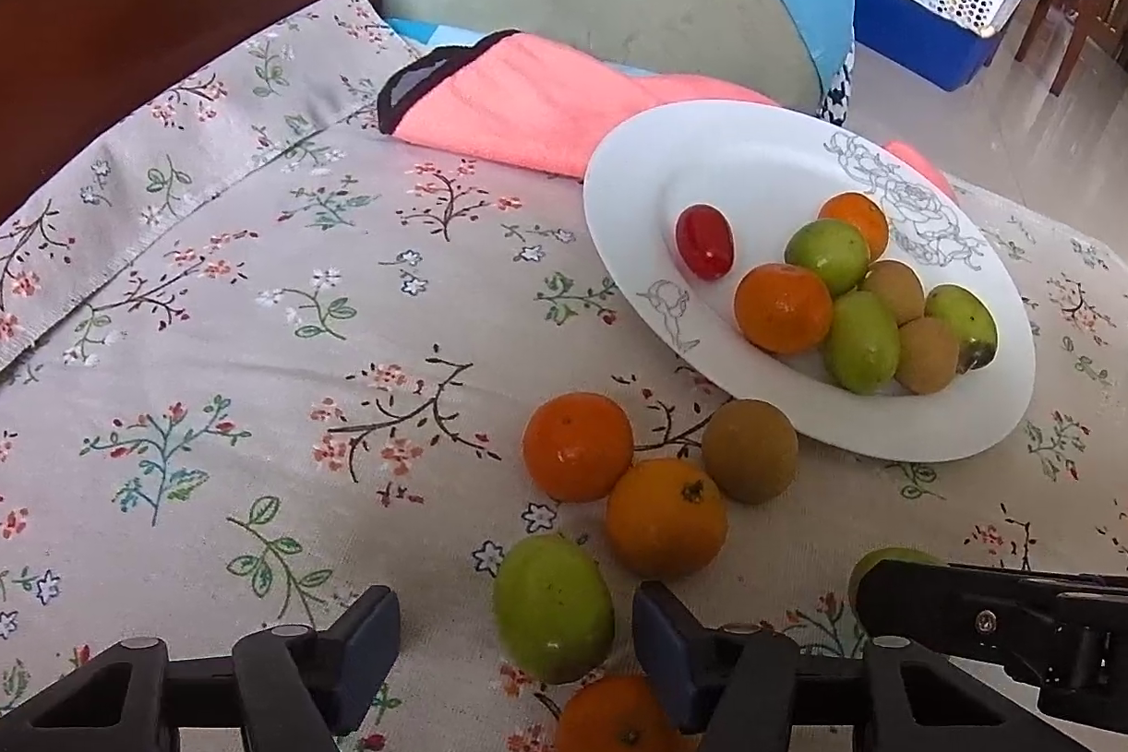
Which way must the floral cloth at 240,376 move to reach the green fruit at 553,602, left or right?
(A) right
(B) left
=> (A) right
Horizontally in the image, is the white plate at 762,164 on the left or the right of the floral cloth at 240,376?
(A) left
(B) right
=> (B) right
Is the 3 inches finger gap too small to fit the orange fruit at 578,435?
(A) Yes
(B) No
=> (B) No
Is the white plate at 762,164 farther from the camera than the orange fruit at 578,435? Choose farther if so, closer if not.
(A) farther
(B) closer
=> (A) farther
With the gripper camera view in mind, would the green fruit at 553,602 be wider than 0.42 inches?
(A) No
(B) Yes
=> (B) Yes
